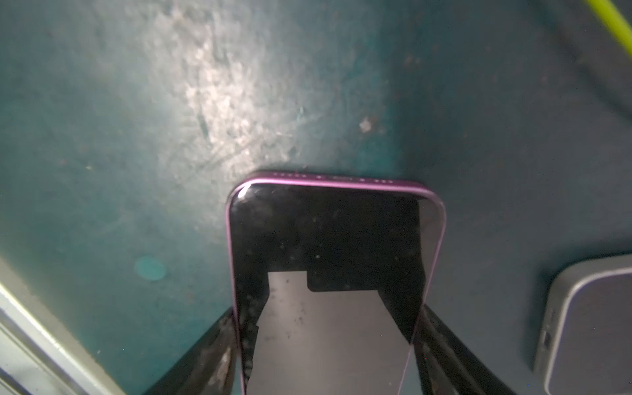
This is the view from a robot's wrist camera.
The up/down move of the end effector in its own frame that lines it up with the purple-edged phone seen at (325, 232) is 4.3 centimeters up.
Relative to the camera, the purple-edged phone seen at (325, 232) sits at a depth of 7.5 centimeters.
